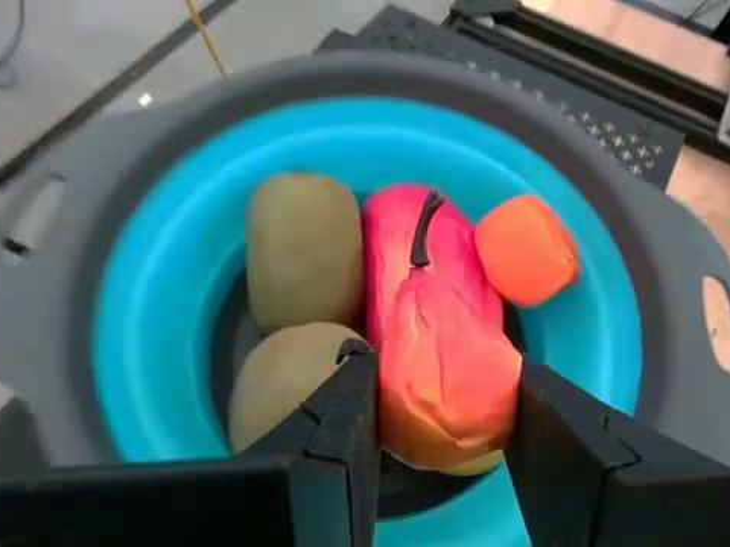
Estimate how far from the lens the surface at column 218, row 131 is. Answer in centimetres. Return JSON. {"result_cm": 19.3}
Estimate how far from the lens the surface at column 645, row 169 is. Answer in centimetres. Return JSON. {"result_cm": 28.1}
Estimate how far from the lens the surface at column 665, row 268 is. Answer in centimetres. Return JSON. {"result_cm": 15.8}
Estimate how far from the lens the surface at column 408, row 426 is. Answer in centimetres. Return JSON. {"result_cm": 8.0}
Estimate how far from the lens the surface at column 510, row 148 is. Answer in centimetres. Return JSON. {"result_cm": 20.1}
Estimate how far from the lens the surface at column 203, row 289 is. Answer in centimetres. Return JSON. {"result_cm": 19.7}
